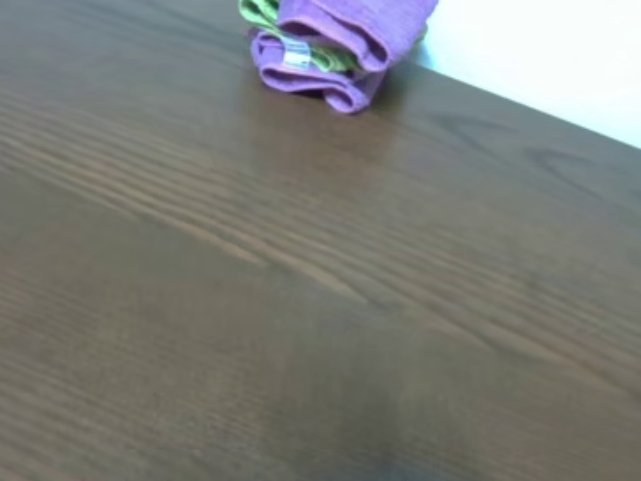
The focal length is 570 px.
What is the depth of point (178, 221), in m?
0.329
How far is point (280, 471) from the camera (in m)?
0.241
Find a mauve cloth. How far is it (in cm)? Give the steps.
Pixel: (375, 25)
Endpoints: (287, 35), (419, 35)
Apparent size = 419 - 287 = 132 px
Actual size ≈ 10.2 cm
Distance from the camera = focal length · actual size / apparent size = 570 · 10.2 / 132 = 44.0 cm
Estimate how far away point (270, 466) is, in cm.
24.2
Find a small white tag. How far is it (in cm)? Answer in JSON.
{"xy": [298, 53], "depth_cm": 44.0}
